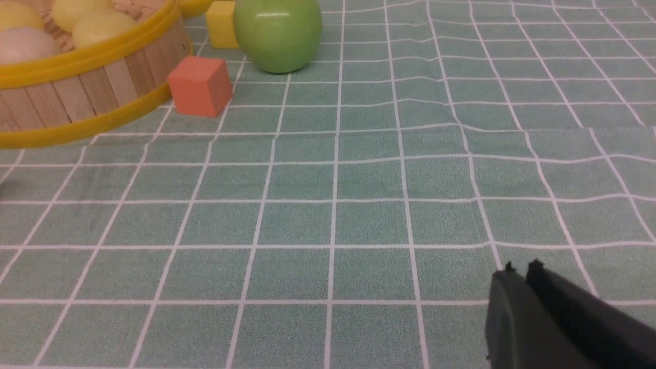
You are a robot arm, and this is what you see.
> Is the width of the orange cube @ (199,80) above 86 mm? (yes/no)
No
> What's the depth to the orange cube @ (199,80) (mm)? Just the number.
381
